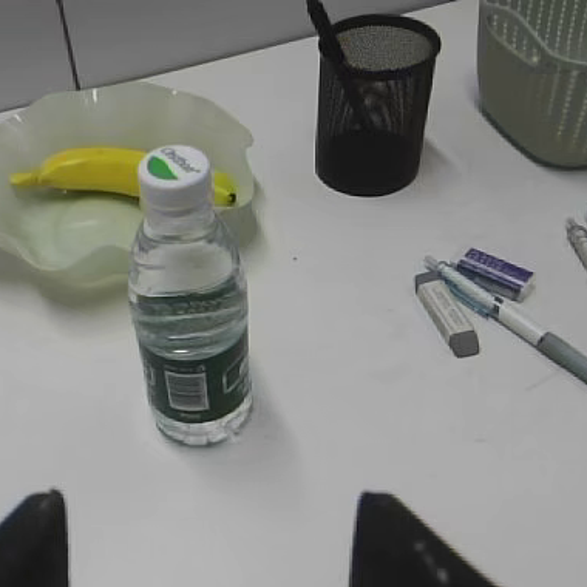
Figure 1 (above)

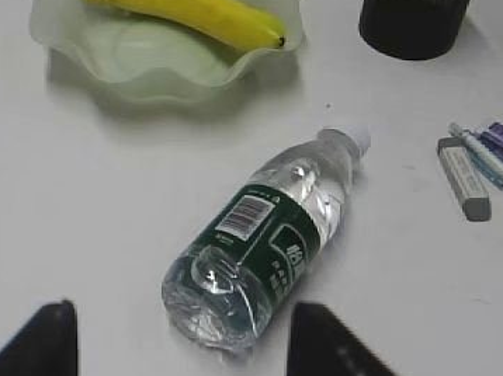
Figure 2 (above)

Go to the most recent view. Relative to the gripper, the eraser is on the right.
